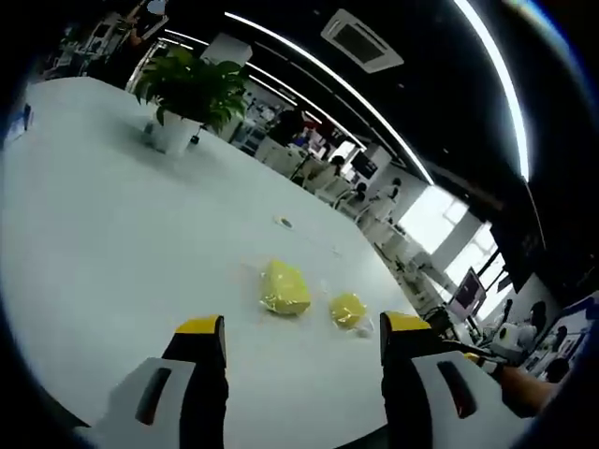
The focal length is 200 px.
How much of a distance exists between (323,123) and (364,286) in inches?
129.26

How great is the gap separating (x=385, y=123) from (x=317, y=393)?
191.67 inches

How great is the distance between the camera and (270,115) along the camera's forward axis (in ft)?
17.592

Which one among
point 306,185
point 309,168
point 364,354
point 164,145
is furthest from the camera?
point 309,168

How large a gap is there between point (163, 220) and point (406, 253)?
5.257 m

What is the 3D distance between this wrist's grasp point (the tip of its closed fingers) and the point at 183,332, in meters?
0.075

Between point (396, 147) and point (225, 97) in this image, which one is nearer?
point (225, 97)

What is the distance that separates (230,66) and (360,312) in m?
0.708

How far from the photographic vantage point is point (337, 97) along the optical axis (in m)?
4.778

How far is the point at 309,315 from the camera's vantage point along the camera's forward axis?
35.9cm

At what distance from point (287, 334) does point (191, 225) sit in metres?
0.265

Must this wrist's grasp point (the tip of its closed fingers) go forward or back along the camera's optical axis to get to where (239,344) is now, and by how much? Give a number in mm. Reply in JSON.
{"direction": "forward", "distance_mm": 97}

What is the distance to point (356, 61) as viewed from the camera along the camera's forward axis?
2.051 metres

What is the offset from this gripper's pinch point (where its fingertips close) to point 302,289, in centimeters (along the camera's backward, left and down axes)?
(-22.2, -0.2, 6.7)

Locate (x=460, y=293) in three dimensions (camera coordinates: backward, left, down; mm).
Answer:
(-724, -801, 347)

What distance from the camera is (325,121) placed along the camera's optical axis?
10.480 feet

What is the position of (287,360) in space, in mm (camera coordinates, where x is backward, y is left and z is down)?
(-244, 23, 202)

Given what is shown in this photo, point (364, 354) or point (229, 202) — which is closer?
point (364, 354)

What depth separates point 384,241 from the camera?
4934 mm

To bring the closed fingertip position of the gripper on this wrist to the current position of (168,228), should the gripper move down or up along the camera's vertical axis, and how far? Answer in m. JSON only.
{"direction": "up", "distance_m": 0.044}

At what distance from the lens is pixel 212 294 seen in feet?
0.856

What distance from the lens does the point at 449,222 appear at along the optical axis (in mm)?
4277

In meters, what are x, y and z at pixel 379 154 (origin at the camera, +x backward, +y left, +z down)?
(-6.152, -2.620, -2.409)

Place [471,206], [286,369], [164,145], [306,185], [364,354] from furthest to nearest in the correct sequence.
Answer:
[471,206] → [306,185] → [164,145] → [364,354] → [286,369]

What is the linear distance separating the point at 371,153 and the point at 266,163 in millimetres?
4665

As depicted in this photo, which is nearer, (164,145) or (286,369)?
(286,369)

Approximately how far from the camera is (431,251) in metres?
4.377
